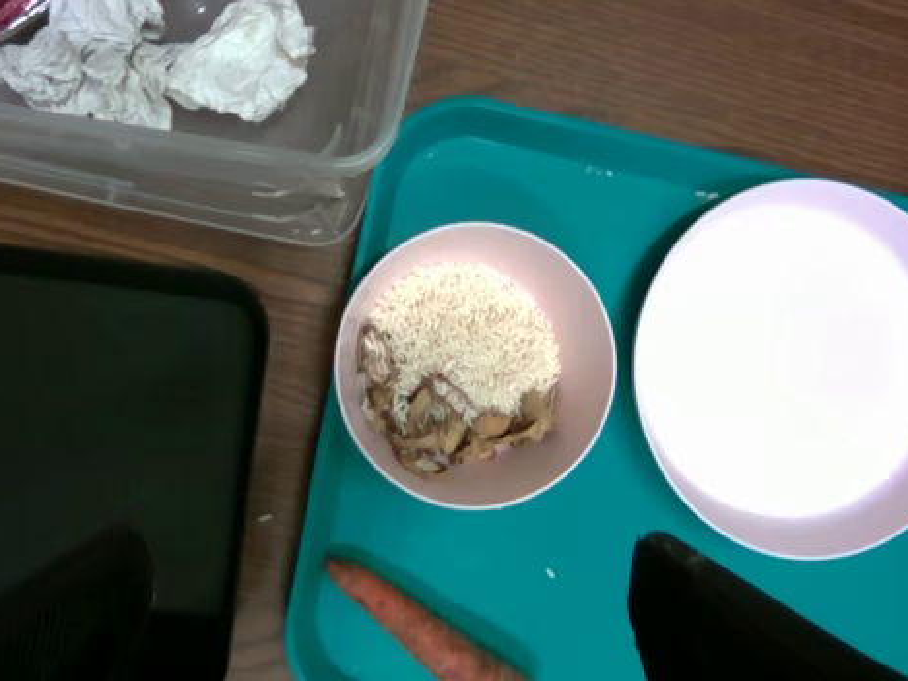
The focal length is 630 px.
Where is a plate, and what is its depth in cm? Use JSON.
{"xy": [808, 350], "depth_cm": 32.8}
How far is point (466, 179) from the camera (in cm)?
31.2
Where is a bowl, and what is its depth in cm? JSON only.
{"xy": [497, 484], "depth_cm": 27.7}
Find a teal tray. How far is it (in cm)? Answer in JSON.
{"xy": [600, 187], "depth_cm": 32.0}
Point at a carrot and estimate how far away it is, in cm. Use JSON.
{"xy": [441, 648], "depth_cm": 28.6}
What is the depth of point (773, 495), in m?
0.32
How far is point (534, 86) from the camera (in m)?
0.32
